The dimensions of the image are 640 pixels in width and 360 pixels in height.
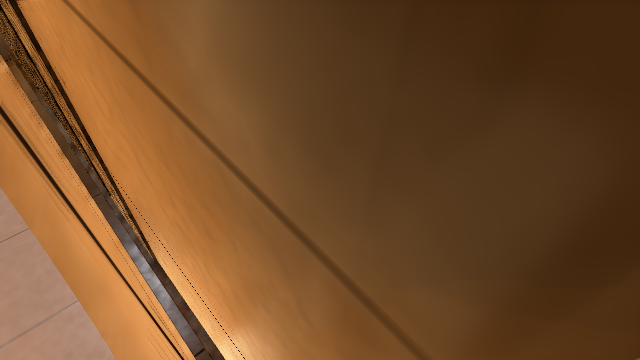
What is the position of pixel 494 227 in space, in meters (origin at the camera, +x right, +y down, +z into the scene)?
(0.041, 0.011, 0.089)

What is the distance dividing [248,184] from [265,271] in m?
0.091

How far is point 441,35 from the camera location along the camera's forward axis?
75mm

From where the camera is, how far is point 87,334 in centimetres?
130.0

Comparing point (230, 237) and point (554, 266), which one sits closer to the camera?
point (554, 266)

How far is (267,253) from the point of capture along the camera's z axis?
9.69 inches

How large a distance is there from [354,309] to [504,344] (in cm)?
8.2

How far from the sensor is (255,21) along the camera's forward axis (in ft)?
0.406

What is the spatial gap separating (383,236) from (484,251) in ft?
0.127

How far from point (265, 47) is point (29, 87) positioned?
273.0cm

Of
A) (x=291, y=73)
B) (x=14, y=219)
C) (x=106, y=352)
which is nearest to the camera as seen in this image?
(x=291, y=73)

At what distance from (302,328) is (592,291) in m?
0.223

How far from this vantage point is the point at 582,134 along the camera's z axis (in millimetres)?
64

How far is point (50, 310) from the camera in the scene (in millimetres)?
1350

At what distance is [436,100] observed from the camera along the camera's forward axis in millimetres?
84

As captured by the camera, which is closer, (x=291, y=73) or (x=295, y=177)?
(x=291, y=73)

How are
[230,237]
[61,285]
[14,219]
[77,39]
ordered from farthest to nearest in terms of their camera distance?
[14,219] > [61,285] > [77,39] > [230,237]

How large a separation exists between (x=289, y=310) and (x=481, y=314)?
189 millimetres

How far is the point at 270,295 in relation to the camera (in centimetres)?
29.8

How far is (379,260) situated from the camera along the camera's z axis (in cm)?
13.9

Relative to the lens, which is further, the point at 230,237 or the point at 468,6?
the point at 230,237

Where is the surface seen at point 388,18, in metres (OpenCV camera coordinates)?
(0.015, -0.036, 0.083)

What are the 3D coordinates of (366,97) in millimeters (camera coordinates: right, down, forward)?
(13, -22, 101)
